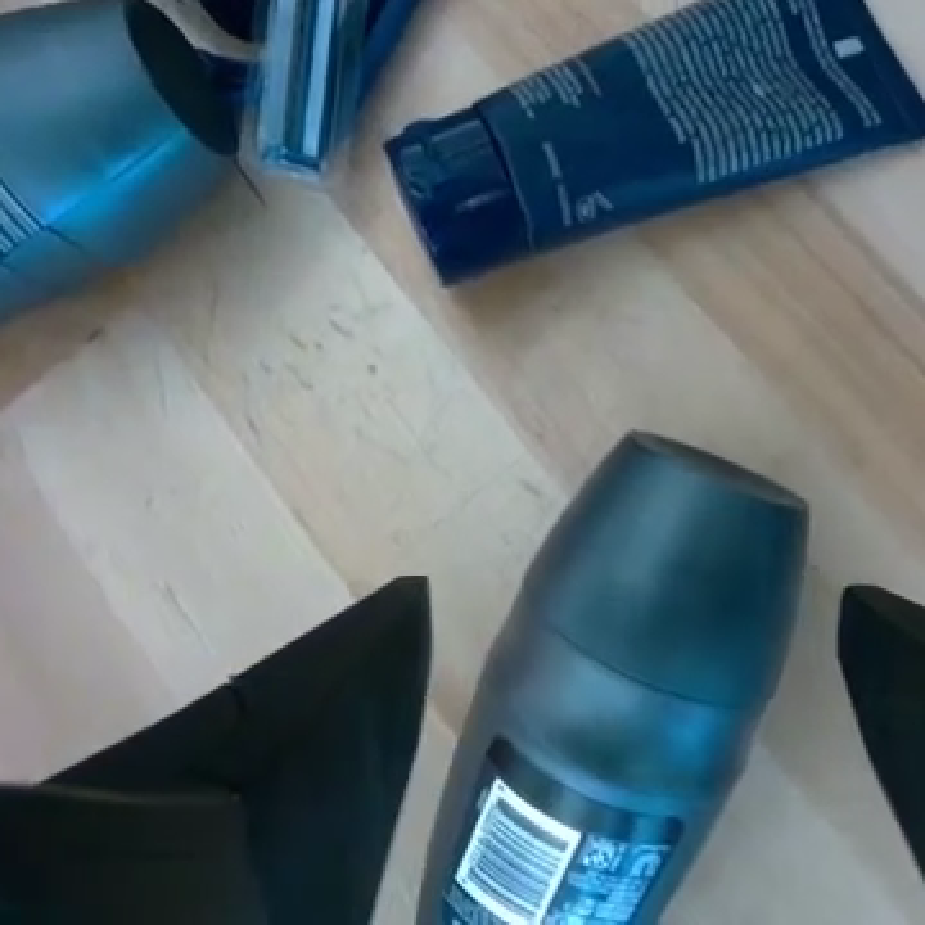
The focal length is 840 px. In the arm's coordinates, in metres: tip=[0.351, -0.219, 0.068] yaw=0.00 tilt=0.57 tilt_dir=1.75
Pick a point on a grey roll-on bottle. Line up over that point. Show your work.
Grey roll-on bottle: pixel (638, 656)
Going straight down, the gripper lands at: (641, 617)
Gap right in the image ~ -0.001 m
Gap up in the image ~ -0.006 m
Image right, in the arm's axes = (cos(yaw), sin(yaw)) = (cos(0.00), sin(0.00)) = (1.000, 0.000)
Image up, in the arm's axes = (-sin(yaw), cos(yaw)) = (0.000, 1.000)
Move = gap right * image right + gap up * image up = -0.001 * (1.000, 0.000) + (-0.006) * (0.000, 1.000) = (-0.001, -0.006) m
Target = tip + move = (0.351, -0.219) + (-0.001, -0.006) = (0.350, -0.225) m
Distance to move = sqrt((-0.001)**2 + (-0.006)**2) = 0.006 m
Already lined up (within 0.02 m)? 0.006 < 0.02, so yes
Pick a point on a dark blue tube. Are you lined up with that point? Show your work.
Dark blue tube: pixel (659, 129)
Going straight down, the gripper lands at: (641, 617)
Gap right in the image ~ 0.005 m
Gap up in the image ~ 0.088 m
Image right, in the arm's axes = (cos(yaw), sin(yaw)) = (cos(0.00), sin(0.00)) = (1.000, 0.000)
Image up, in the arm's axes = (-sin(yaw), cos(yaw)) = (0.000, 1.000)
Move = gap right * image right + gap up * image up = 0.005 * (1.000, 0.000) + 0.088 * (0.000, 1.000) = (0.005, 0.088) m
Target = tip + move = (0.351, -0.219) + (0.005, 0.088) = (0.356, -0.131) m
Distance to move = sqrt(0.005**2 + 0.088**2) = 0.088 m
Lined up (within 0.02 m)? 0.088 >= 0.02, so no
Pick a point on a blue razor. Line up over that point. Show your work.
Blue razor: pixel (312, 78)
Going straight down, the gripper lands at: (641, 617)
Gap right in the image ~ -0.062 m
Gap up in the image ~ 0.104 m
Image right, in the arm's axes = (cos(yaw), sin(yaw)) = (cos(0.00), sin(0.00)) = (1.000, 0.000)
Image up, in the arm's axes = (-sin(yaw), cos(yaw)) = (0.000, 1.000)
Move = gap right * image right + gap up * image up = -0.062 * (1.000, 0.000) + 0.104 * (0.000, 1.000) = (-0.062, 0.104) m
Target = tip + move = (0.351, -0.219) + (-0.062, 0.104) = (0.289, -0.115) m
Distance to move = sqrt((-0.062)**2 + 0.104**2) = 0.121 m
Already lined up (within 0.02 m)? 0.121 >= 0.02, so no
